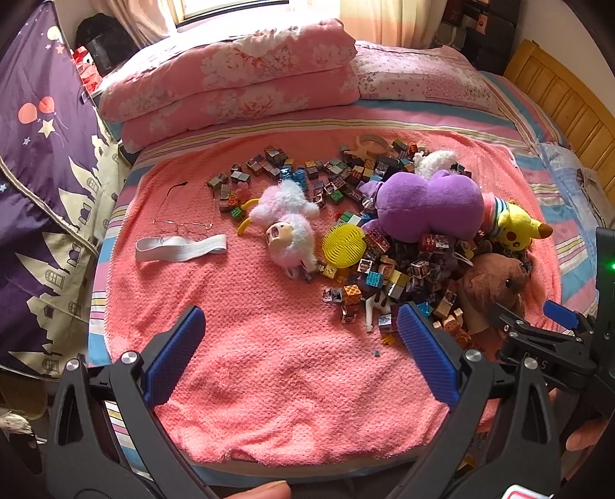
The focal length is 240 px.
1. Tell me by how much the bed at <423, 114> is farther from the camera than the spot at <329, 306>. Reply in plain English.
The gap is 25.9 centimeters.
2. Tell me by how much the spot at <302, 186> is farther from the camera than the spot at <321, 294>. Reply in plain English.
The gap is 7.7 centimeters.
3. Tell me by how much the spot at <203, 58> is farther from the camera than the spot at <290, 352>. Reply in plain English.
The gap is 9.3 centimeters.
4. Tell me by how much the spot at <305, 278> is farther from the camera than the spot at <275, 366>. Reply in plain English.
The gap is 9.0 centimeters.
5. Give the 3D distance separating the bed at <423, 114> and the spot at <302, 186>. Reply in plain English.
They're about 53.5 centimeters apart.
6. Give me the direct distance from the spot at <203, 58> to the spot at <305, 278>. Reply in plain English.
roughly 57.6 centimeters
